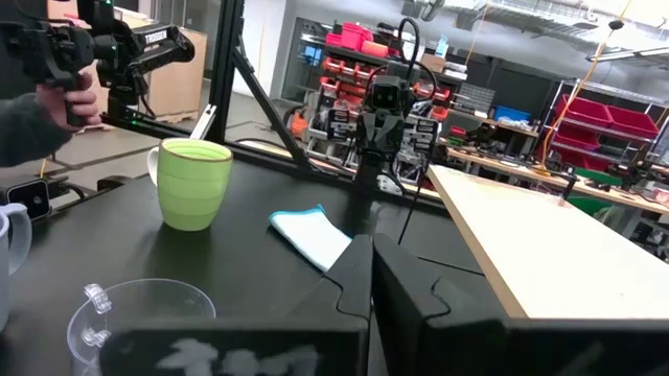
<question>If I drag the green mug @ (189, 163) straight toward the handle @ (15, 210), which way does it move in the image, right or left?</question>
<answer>left</answer>
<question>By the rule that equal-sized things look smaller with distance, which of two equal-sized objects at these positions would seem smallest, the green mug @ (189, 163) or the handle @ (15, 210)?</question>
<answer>the green mug</answer>
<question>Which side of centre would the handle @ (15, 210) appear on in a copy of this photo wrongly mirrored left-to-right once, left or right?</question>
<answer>right</answer>
